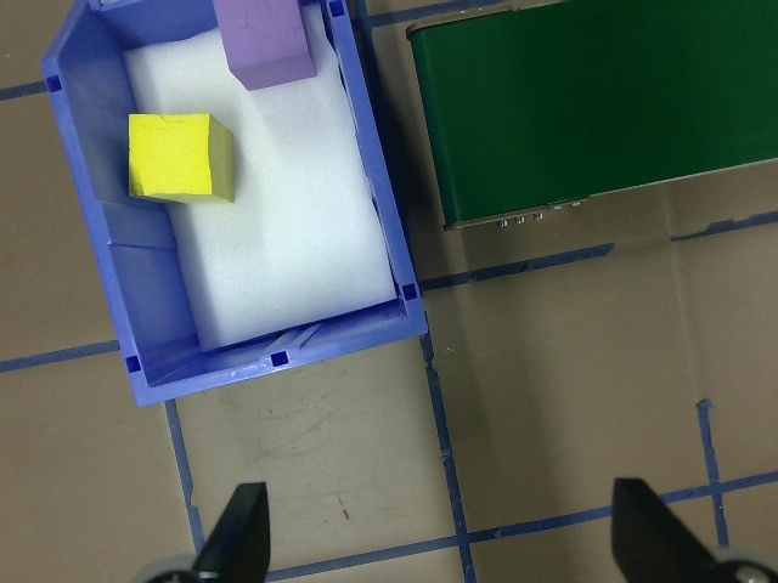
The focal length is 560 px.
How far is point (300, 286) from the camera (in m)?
0.473
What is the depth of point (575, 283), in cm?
50.9
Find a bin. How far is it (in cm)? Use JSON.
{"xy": [280, 351], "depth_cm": 36.7}
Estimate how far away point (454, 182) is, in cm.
42.9
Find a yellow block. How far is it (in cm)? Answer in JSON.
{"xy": [181, 159], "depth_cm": 40.7}
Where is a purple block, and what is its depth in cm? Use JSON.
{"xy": [263, 43], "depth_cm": 40.6}
